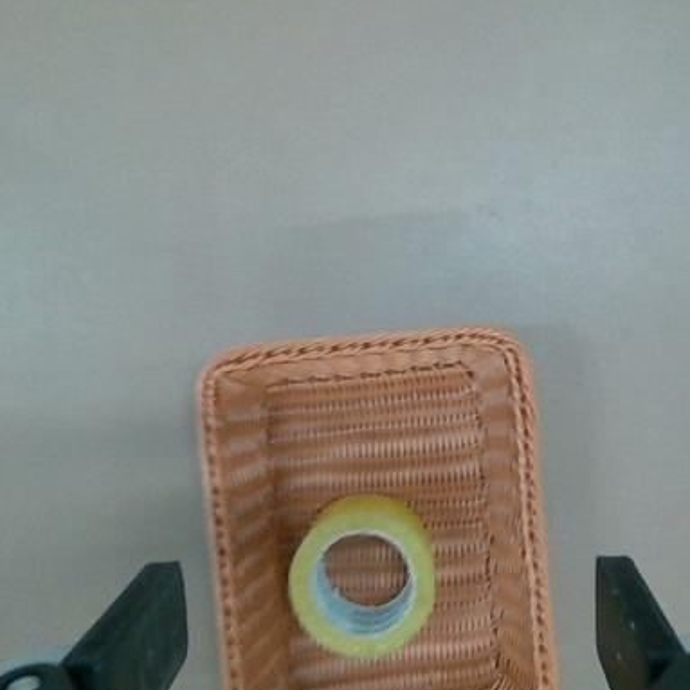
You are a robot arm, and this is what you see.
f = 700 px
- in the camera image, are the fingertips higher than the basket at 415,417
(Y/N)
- N
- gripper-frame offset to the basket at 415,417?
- left by 3 mm, then down by 68 mm, then forward by 397 mm
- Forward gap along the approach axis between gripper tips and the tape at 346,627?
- 338 mm
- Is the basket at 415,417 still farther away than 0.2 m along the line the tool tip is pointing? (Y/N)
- Y
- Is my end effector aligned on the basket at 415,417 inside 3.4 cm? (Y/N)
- N
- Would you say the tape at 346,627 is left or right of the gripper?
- left
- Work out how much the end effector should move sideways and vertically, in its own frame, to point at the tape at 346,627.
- left by 54 mm, then down by 216 mm
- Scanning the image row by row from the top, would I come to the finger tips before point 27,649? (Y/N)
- Y
